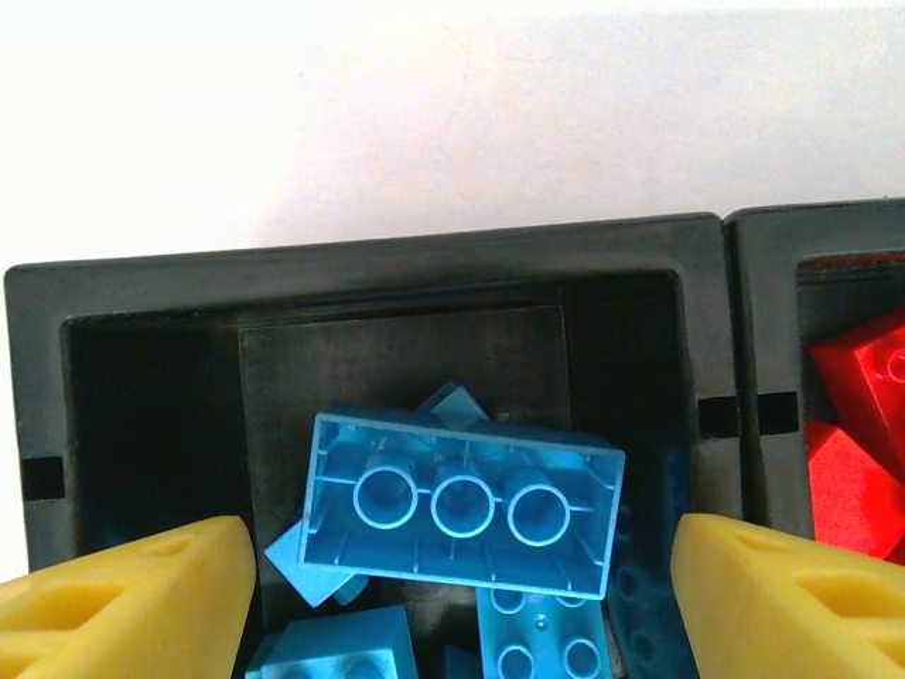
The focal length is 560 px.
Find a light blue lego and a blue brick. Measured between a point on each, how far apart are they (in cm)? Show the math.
Light blue lego: at (535, 635), depth: about 13.2 cm
Blue brick: at (457, 498), depth: about 11.5 cm
Gap across the image: about 4.2 cm
Depth gap = 13.2 - 11.5 = 1.7 cm
Total distance = sqrt(gap across the image^2 + depth gap^2) = sqrt(4.2^2 + 1.7^2) = 4.5 cm
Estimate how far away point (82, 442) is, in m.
0.09
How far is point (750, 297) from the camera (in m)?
0.09
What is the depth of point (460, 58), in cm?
16.7
